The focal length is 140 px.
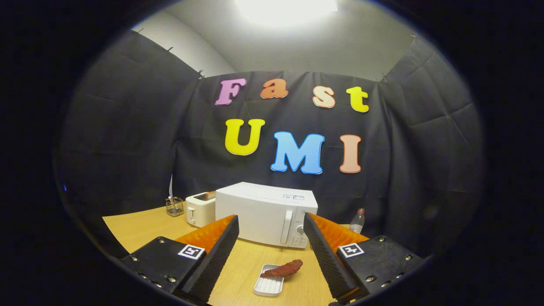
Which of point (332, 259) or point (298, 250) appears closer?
point (332, 259)

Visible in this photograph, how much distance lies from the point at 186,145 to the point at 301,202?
1080 millimetres

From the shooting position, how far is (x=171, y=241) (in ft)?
0.203

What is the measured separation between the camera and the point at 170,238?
0.389m

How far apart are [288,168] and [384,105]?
1016mm

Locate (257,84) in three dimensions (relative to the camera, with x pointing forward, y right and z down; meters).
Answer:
(1.132, -0.123, -0.684)

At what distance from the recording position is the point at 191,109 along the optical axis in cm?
115.7

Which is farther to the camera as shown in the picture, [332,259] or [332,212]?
[332,212]

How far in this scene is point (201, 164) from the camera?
106.4 cm

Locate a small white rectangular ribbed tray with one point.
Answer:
[269, 286]

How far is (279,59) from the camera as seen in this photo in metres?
2.109

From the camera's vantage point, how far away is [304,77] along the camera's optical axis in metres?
1.070

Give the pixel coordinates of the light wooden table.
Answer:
[140,228]

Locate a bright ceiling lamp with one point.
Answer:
[286,5]

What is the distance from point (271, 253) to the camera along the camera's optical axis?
42.4cm

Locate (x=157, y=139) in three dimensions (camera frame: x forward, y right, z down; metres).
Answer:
(0.896, -0.914, -0.132)

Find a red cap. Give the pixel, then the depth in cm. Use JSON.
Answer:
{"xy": [361, 211], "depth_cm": 46.2}

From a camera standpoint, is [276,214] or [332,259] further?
[276,214]

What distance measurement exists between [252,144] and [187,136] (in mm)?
618

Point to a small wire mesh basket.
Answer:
(174, 206)

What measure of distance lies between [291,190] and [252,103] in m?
0.825

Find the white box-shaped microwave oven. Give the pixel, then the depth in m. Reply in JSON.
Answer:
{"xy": [259, 215], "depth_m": 0.487}

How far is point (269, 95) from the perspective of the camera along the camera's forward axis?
1086 mm
